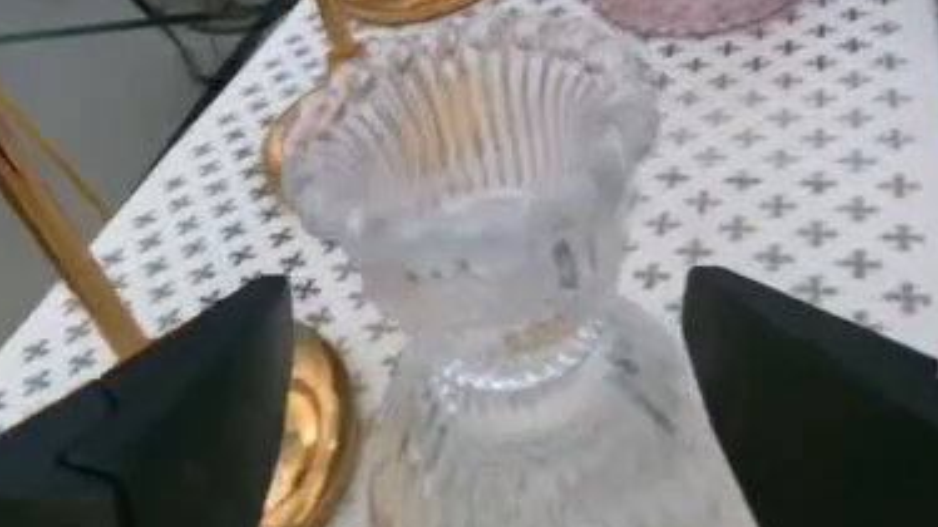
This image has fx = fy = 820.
Q1. Compute the distance from the fingertips to the white patterned raised platform @ x=803, y=174. Give it in cm.
A1. 10.9 cm

